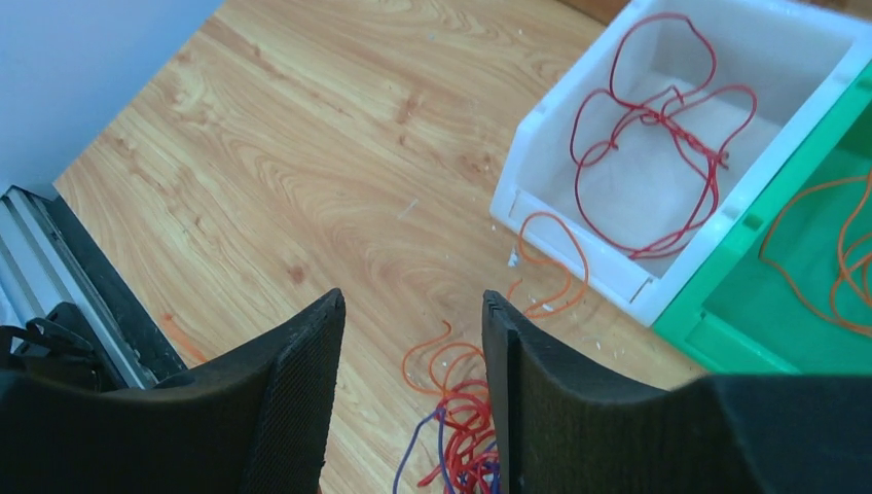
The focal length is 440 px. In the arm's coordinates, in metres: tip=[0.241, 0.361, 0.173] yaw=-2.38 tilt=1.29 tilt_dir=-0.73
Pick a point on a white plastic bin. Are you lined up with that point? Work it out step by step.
White plastic bin: at (791, 46)
Going straight down, the gripper lands at: (491, 368)
Gap right in the picture ≈ 0.187 m
Gap up in the picture ≈ 0.155 m
Picture right, in the arm's axes = (cos(yaw), sin(yaw)) = (cos(-2.38), sin(-2.38)) = (-0.724, -0.690)
Picture up, in the arm's axes = (-sin(yaw), cos(yaw)) = (0.690, -0.724)
Move = gap right · picture right + gap up · picture up = 0.187 · (-0.724, -0.690) + 0.155 · (0.690, -0.724) = (-0.028, -0.241) m
Target = tip + move = (0.241, 0.361) + (-0.028, -0.241) = (0.213, 0.120) m
Distance to move = √((-0.028)² + (-0.241)²) = 0.243 m
Lined up (within 0.02 m)? 0.243 ≥ 0.02, so no
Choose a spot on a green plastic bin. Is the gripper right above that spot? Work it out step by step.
Green plastic bin: at (736, 308)
Going straight down, the gripper lands at: (491, 368)
Gap right in the picture ≈ 0.148 m
Gap up in the picture ≈ 0.028 m
Picture right, in the arm's axes = (cos(yaw), sin(yaw)) = (cos(-2.38), sin(-2.38)) = (-0.724, -0.690)
Picture up, in the arm's axes = (-sin(yaw), cos(yaw)) = (0.690, -0.724)
Move = gap right · picture right + gap up · picture up = 0.148 · (-0.724, -0.690) + 0.028 · (0.690, -0.724) = (-0.088, -0.122) m
Target = tip + move = (0.241, 0.361) + (-0.088, -0.122) = (0.153, 0.239) m
Distance to move = √((-0.088)² + (-0.122)²) = 0.150 m
Lined up (within 0.02 m)? 0.150 ≥ 0.02, so no
